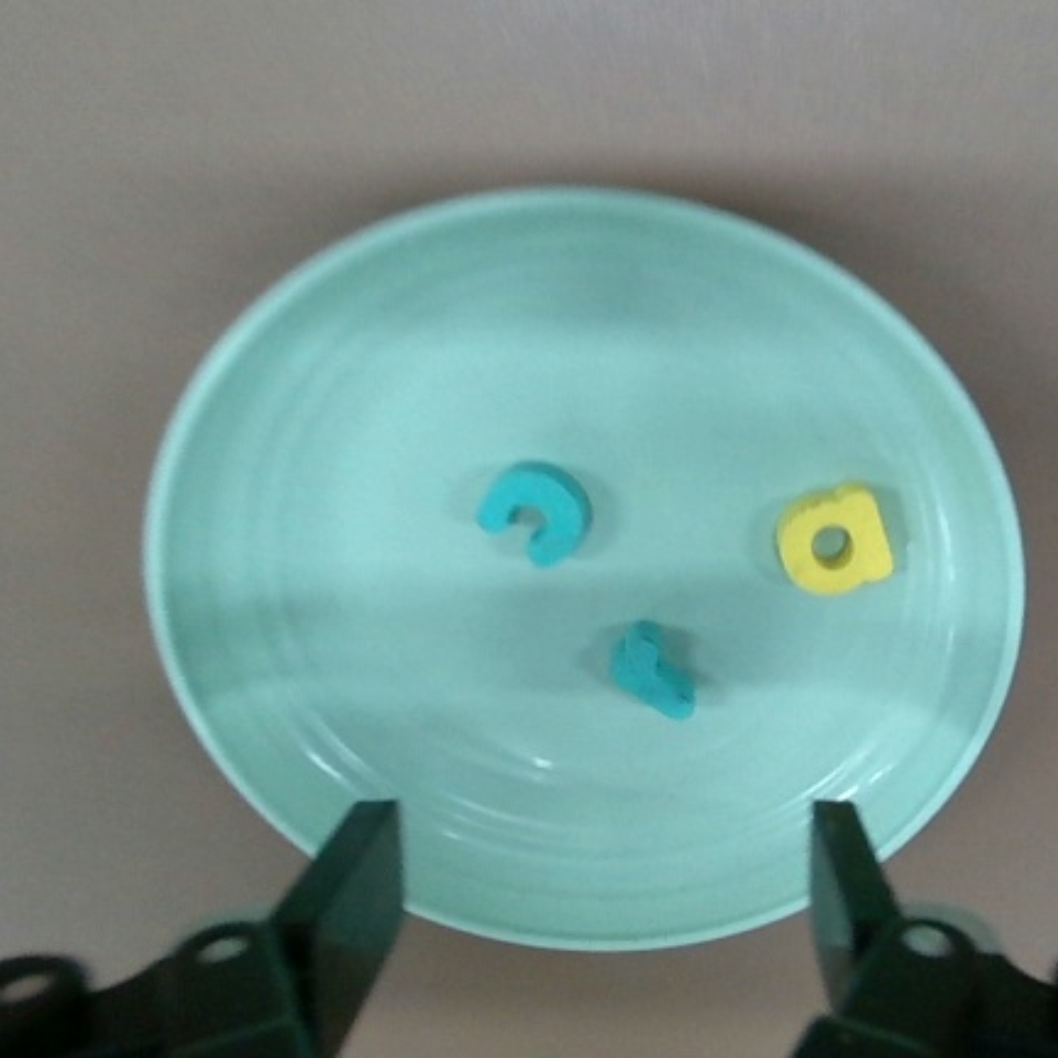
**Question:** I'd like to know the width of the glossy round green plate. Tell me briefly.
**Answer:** Around 7.6 in, I'd say.

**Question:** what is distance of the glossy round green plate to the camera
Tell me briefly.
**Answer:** The glossy round green plate sits about 8.2 in away.

